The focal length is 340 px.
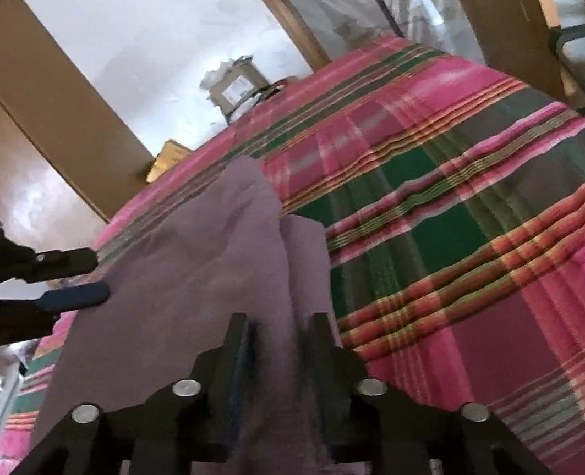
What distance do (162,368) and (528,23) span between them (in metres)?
1.080

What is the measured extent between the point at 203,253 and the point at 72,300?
113mm

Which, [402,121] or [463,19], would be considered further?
[463,19]

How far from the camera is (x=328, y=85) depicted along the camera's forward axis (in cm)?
48.0

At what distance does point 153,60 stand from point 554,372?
172.5cm

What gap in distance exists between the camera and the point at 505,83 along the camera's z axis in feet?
0.707

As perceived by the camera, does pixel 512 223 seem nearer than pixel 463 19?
Yes

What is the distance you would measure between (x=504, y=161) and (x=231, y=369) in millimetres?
181

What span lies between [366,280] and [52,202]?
4.716 ft

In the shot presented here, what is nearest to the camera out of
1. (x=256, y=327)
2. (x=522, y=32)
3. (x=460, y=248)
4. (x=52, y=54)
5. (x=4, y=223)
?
(x=256, y=327)

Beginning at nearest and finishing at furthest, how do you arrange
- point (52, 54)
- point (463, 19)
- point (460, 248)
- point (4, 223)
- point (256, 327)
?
point (256, 327) → point (460, 248) → point (4, 223) → point (52, 54) → point (463, 19)

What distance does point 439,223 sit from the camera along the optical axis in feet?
0.557

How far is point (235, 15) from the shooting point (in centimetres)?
122.0

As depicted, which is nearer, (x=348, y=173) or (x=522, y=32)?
(x=348, y=173)

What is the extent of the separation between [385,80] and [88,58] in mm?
1675

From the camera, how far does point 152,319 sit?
0.184 m

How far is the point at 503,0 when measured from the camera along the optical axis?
0.710 metres

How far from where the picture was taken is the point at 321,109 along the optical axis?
1.351 ft

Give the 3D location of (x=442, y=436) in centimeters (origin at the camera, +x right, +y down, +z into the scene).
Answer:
(3.5, 4.6, 6.4)

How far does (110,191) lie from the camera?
4.429 ft

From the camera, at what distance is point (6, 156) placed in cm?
99.8

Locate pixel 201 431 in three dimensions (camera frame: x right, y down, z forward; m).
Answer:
(-0.020, 0.044, 0.066)

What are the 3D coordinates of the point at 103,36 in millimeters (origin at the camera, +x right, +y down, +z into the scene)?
(-925, -994, 1258)
